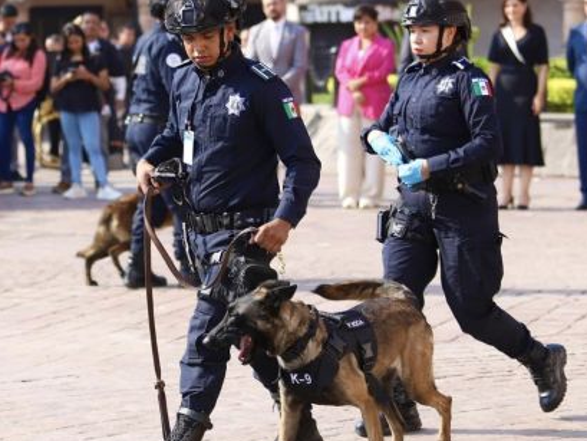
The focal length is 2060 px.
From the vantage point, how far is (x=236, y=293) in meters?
6.97

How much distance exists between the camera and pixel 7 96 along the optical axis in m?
20.5

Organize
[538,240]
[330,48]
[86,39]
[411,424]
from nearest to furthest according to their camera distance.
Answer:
[411,424] → [538,240] → [86,39] → [330,48]

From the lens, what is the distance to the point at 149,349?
33.5 ft

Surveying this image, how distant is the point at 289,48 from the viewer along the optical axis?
18.1m

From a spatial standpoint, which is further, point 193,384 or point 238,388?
point 238,388

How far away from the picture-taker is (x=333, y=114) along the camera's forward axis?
24.2m

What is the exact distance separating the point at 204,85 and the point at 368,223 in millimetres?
9599

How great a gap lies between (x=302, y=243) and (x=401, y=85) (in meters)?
7.06

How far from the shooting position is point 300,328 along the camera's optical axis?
6679 millimetres

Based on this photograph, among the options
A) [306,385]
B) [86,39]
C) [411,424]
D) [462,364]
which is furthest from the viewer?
[86,39]

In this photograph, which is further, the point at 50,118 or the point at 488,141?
the point at 50,118

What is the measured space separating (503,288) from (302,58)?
20.5ft

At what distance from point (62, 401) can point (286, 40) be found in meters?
9.70

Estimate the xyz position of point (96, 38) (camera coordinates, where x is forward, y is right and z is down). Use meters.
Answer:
(19.92, -1.91, -1.77)

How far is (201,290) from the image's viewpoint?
7.08 metres

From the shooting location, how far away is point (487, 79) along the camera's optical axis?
790 cm

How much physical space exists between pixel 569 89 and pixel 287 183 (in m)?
15.9

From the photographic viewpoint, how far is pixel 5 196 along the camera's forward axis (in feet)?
66.8

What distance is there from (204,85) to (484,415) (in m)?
1.97

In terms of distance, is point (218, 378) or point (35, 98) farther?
point (35, 98)

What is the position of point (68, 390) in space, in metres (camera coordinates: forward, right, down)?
(8.99, -0.98, 0.74)

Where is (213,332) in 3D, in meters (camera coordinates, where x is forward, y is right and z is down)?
(6.58, -0.26, 0.36)
